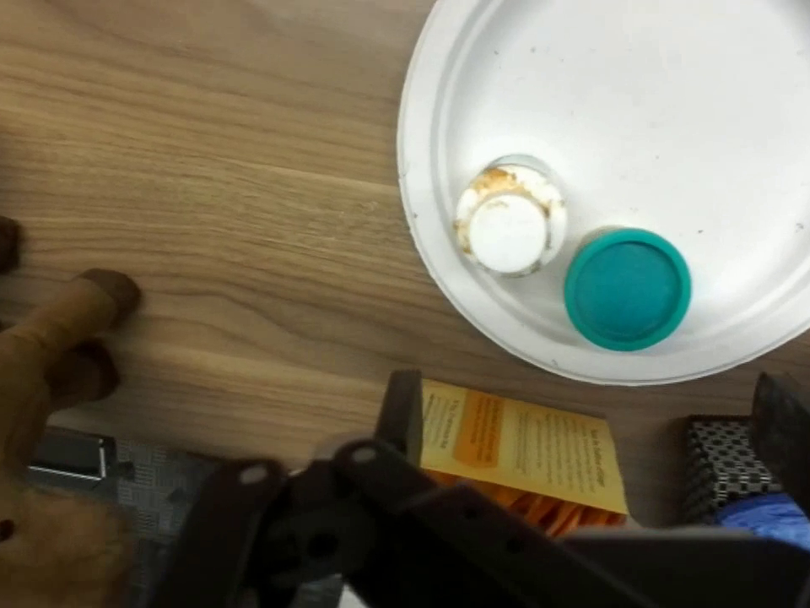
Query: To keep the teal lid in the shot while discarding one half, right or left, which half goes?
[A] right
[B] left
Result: [B] left
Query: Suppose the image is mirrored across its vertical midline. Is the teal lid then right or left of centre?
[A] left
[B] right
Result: [A] left
